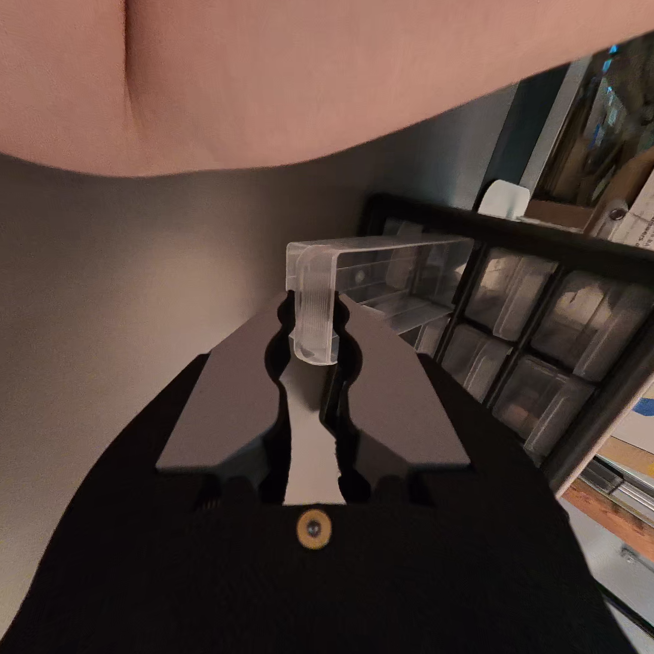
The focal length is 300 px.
| farther item, pixel (x=634, y=368) vs pixel (x=18, y=521) | pixel (x=18, y=521) |
| farther item, the black cabinet located at (x=542, y=240) vs pixel (x=234, y=593) | black cabinet located at (x=542, y=240) |
| farther item, pixel (x=607, y=490) vs pixel (x=567, y=121) | pixel (x=567, y=121) |
| farther item, pixel (x=186, y=265) vs pixel (x=582, y=97) | pixel (x=582, y=97) |
| estimated 3D distance, the black cabinet located at (x=542, y=240) to pixel (x=567, y=121) (centimeters) | 292 |
| real distance pixel (x=634, y=368) to pixel (x=234, y=593) (centimeters) | 20 |
| distance pixel (x=582, y=97) to pixel (x=18, y=521) (centimeters) | 327 |
